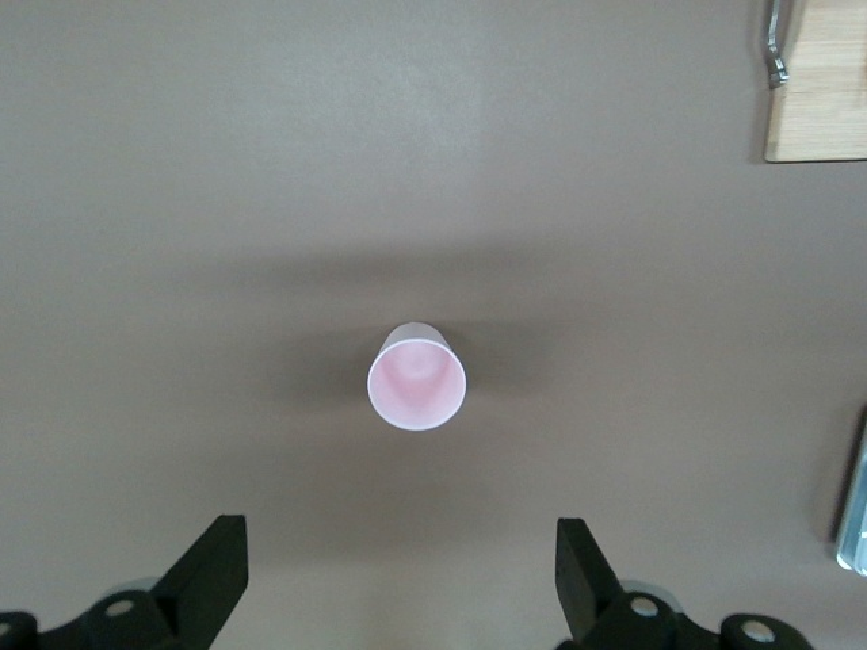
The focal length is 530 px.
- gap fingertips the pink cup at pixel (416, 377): 12.8 inches
